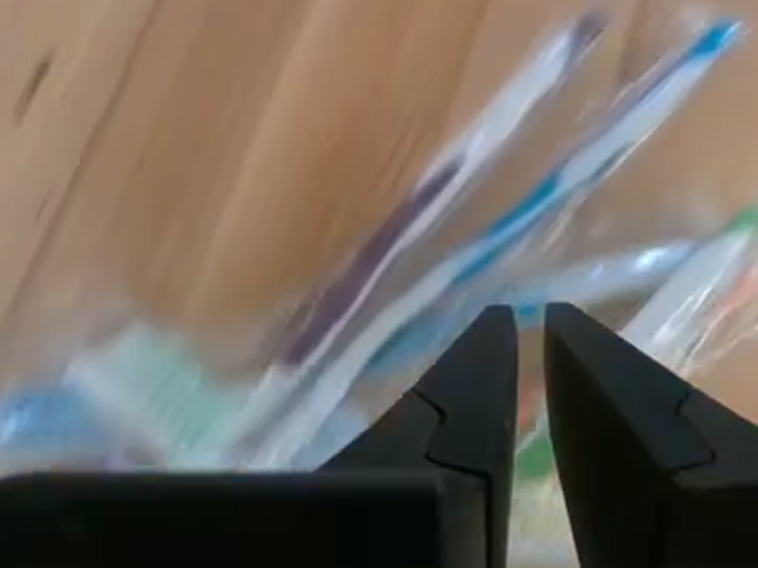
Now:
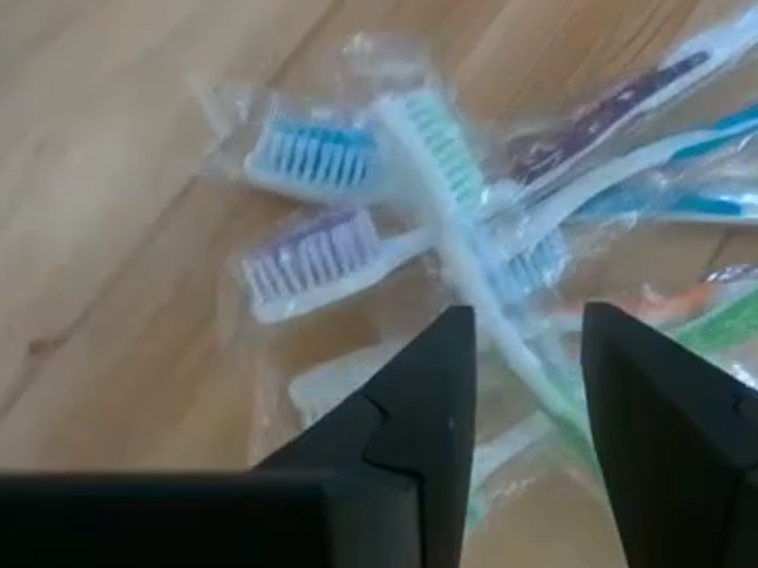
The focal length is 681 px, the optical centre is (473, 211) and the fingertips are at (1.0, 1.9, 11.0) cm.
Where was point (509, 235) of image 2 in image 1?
[280, 433]
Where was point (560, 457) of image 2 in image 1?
out of view
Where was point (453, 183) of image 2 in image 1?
[177, 430]
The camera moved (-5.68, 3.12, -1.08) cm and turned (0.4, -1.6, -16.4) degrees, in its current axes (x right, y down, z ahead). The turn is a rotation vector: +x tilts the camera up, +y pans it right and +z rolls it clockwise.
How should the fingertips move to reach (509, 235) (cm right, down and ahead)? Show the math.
Match in image 1: (280, 433)
Lens distortion: small
With the camera's turn undone = (280, 433) rotated by (-0.4, 1.6, 16.4) degrees = (245, 376)
Disparity in x = 245 - 509 = -264 px
Pixels from centre = 245 - 473 = -228 px
Depth = (focal length * move right - pixels from centre * move ahead) / disparity = (681 * (-5.68) - (-228) * (-1.08)) / (-264) = (-3868.08 - 246.24) / (-264) = -4114.32 / (-264) = 15.6 cm
Right of the camera = (x - centre x) * depth / focal length = (509 - 473) * 15.6 / 681 = 0.8 cm
Down from the camera = (y - centre y) * depth / focal length = (235 - 211) * 15.6 / 681 = 0.5 cm
From the fingertips = (right, down, depth) - fingertips = (0.8, 0.5, 15.6) - (1.0, 1.9, 11.0) = (-0.2, -1.4, 4.6) cm
Would the fingertips close on that exact spot? no
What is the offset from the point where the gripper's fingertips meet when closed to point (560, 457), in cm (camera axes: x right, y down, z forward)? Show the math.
Match in image 1: out of view, so can't triangulate
Estimated depth ~ 17.1 cm
Right of the camera = (x - centre x) * depth / focal length = (560 - 473) * 17.1 / 681 = 2.2 cm
Down from the camera = (y - centre y) * depth / focal length = (457 - 211) * 17.1 / 681 = 6.2 cm
From the fingertips = (right, down, depth) - fingertips = (2.2, 6.2, 17.1) - (1.0, 1.9, 11.0) = (1.2, 4.3, 6.1) cm
Would the fingertips close on that exact spot? no
